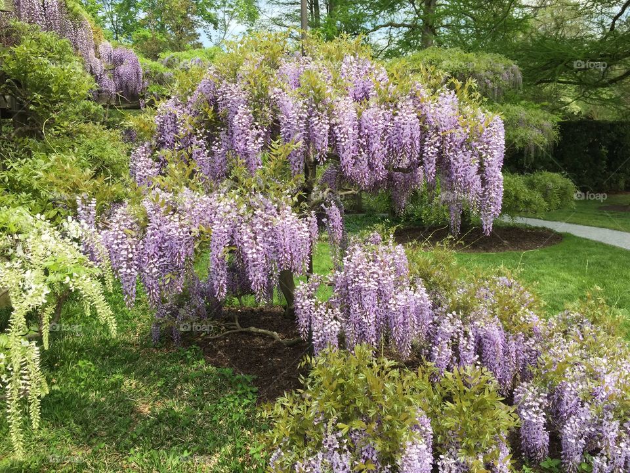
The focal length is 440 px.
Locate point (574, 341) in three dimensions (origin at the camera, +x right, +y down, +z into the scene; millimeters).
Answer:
(2140, 869, 3646)

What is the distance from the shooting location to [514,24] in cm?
1312

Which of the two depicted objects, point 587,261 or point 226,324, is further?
point 587,261

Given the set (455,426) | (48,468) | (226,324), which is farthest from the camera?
(226,324)

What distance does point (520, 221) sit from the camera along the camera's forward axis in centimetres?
1252

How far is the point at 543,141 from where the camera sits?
33.5 feet

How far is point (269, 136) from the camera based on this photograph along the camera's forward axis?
3.86 meters

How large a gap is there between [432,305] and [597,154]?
16.7 metres

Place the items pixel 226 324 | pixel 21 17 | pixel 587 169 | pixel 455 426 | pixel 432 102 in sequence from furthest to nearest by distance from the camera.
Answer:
pixel 587 169 → pixel 21 17 → pixel 226 324 → pixel 432 102 → pixel 455 426

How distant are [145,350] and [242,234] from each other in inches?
98.9

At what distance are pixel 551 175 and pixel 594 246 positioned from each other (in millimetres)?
2157

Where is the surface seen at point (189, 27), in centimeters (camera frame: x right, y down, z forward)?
(-633, -1053, 2228)

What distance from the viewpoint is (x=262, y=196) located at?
11.7 feet

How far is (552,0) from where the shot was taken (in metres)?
13.3

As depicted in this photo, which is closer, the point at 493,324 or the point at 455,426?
the point at 455,426

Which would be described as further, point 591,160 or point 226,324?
point 591,160

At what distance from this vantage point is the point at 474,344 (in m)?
3.54

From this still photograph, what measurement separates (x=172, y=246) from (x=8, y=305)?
417cm

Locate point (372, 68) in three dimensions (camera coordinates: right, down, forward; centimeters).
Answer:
(53, -154, 405)

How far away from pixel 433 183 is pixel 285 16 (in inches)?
703

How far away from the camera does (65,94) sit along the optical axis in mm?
6195

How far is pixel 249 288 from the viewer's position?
487 cm

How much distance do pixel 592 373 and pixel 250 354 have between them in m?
3.17
